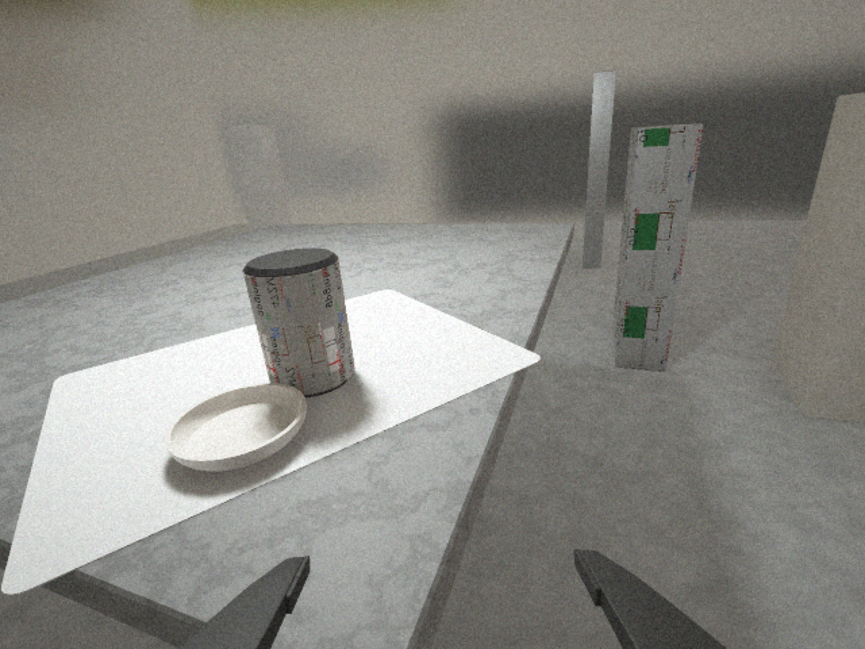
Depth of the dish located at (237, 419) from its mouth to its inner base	0.5in
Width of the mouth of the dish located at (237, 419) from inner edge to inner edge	3.4in
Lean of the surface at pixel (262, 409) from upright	88°
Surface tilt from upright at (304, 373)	0°
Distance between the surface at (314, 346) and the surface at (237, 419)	3.1in
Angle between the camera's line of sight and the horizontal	23°
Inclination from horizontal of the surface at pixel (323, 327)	90°
